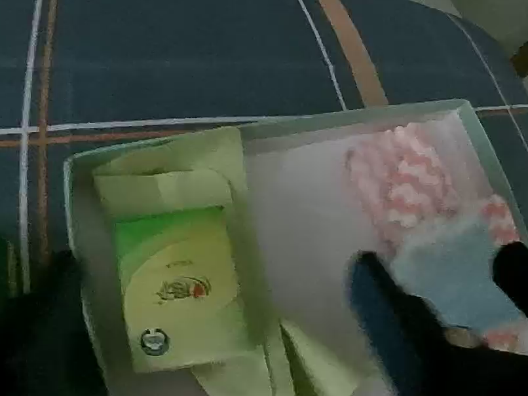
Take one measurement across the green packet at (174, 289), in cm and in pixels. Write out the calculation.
Physical size ~ 4.6 cm
Edge pixels: (122, 299), (237, 279)
Size in pixels = sqrt((237 - 122)**2 + (299 - 279)**2) = 117 px
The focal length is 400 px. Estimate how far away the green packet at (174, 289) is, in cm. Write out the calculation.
Depth = focal length * physical size / size in pixels = 400 * 4.6 / 117 = 15.7 cm
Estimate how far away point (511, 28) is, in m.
1.143
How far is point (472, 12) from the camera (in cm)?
101.7
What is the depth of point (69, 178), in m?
0.155
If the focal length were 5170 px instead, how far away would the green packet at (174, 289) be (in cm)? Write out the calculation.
Depth = focal length * physical size / size in pixels = 5170 * 4.6 / 117 = 203.3 cm
